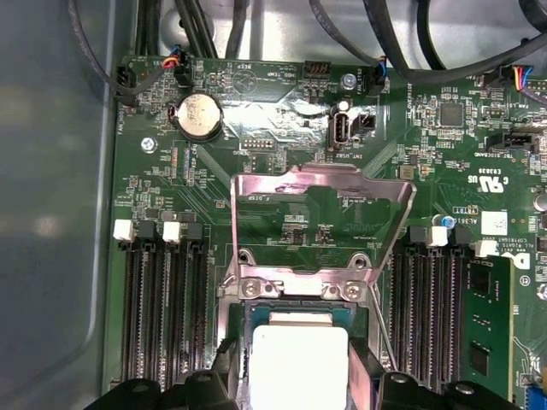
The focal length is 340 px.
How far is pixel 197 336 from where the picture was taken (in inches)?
6.17

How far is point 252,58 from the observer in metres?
0.180

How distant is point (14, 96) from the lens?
97mm

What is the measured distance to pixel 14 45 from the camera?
0.096 meters

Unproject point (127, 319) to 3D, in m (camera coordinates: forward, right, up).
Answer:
(0.155, -0.067, -0.051)

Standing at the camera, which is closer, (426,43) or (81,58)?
(81,58)

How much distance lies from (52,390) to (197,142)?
0.116 meters

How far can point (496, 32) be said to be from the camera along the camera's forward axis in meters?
0.183

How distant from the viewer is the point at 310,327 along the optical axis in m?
0.149

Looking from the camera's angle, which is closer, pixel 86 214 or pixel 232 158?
pixel 86 214

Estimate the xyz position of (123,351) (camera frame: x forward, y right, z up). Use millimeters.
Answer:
(155, -69, -65)

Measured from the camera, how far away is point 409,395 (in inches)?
3.83

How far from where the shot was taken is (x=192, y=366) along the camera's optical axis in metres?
0.156

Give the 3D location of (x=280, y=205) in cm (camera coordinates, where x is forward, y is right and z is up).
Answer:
(16.2, 0.4, 0.2)

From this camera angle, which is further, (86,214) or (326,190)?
(326,190)

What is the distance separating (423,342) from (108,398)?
13.4cm

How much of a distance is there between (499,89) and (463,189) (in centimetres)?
5.4

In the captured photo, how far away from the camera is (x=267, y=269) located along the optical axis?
15.5cm

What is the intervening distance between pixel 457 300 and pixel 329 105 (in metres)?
0.111

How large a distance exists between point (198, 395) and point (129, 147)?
0.380 ft

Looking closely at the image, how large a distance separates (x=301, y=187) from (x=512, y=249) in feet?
0.358
